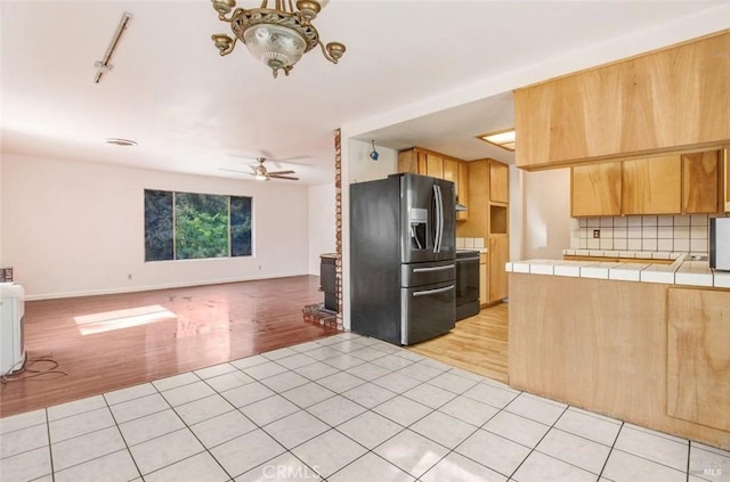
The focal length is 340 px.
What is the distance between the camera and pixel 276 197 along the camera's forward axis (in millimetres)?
9250

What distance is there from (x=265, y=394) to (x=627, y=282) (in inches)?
101

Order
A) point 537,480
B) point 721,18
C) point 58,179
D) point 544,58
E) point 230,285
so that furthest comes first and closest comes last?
point 230,285, point 58,179, point 544,58, point 721,18, point 537,480

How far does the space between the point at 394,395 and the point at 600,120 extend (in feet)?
7.85

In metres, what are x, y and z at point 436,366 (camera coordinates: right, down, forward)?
(0.64, 1.12, 3.04)

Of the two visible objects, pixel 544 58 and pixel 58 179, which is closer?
pixel 544 58

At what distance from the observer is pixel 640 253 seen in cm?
386

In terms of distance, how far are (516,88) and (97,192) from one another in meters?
7.54

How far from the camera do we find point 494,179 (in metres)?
5.50

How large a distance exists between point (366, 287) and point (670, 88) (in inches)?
117

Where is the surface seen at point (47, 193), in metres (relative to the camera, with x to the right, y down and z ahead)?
(-5.76, -0.87, 6.16)

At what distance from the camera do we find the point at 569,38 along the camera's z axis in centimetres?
226

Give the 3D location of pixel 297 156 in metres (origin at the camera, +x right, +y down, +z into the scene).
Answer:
(-1.21, -1.51, 6.05)

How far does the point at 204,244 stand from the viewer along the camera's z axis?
815 cm

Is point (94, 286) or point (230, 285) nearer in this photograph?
point (94, 286)

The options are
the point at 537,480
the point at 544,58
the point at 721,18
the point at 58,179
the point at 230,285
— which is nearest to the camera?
the point at 537,480

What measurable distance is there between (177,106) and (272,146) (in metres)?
1.86

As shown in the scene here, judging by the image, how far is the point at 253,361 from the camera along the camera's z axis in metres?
3.16

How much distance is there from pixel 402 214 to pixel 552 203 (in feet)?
11.0

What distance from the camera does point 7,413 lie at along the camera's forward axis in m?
2.27

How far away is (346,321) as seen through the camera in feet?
13.8

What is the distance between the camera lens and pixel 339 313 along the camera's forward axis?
4301mm

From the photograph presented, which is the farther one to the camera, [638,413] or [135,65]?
[135,65]
